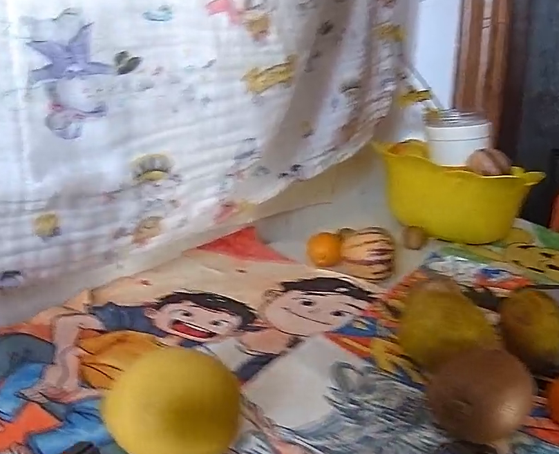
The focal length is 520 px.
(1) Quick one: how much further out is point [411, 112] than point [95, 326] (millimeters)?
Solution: It's 372 mm farther away.
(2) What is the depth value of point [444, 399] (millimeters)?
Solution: Depth: 247 mm.
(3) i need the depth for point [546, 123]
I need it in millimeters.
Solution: Estimated at 860 mm.
